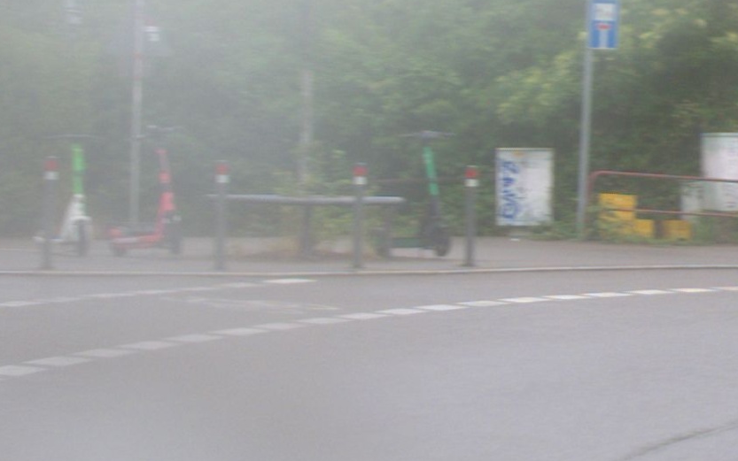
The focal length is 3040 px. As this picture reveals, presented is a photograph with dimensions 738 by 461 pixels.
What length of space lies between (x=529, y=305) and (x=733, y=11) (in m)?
15.7

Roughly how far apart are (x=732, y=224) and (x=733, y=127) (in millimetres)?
1982

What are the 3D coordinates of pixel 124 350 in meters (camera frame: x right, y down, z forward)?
(-1.48, 0.72, 18.43)

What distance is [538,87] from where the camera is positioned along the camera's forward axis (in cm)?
4031

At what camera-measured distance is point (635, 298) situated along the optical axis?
25670 mm

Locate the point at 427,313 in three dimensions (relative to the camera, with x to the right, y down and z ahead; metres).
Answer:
(0.44, 0.62, 22.84)

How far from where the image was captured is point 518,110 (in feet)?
133

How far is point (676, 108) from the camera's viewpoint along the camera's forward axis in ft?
130

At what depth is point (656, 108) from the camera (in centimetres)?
3971

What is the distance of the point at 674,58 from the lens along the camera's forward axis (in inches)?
1546

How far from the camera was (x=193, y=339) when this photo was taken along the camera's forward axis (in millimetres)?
19424

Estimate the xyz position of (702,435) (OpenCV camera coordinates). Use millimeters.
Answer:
(1715, 1050, 15590)

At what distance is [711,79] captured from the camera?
130ft

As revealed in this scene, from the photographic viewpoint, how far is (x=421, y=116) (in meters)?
41.7

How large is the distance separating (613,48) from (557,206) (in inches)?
124
